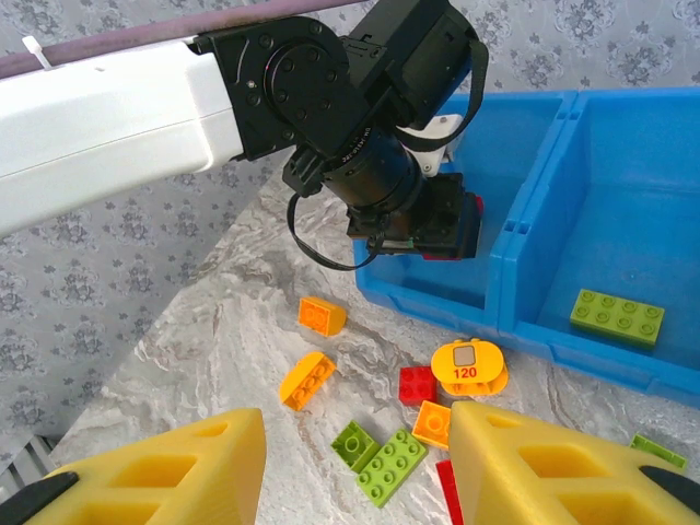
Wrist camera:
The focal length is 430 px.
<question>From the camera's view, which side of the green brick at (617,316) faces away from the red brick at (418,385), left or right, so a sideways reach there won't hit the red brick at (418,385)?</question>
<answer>Right.</answer>
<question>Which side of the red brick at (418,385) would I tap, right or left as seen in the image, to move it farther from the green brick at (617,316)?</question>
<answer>Right.</answer>
